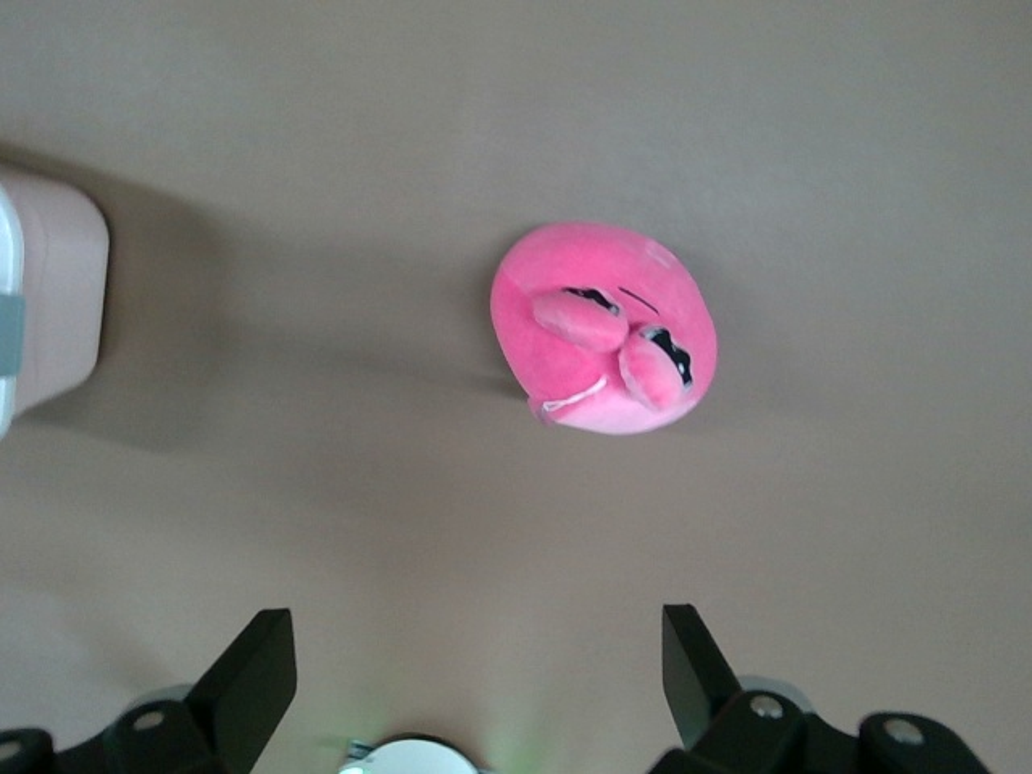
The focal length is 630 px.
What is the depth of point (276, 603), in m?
0.675
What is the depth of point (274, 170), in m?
0.549
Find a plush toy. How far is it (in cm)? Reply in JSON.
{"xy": [603, 323], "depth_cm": 37.9}
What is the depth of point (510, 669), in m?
0.676
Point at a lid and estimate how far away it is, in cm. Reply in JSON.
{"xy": [12, 245], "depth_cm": 43.0}
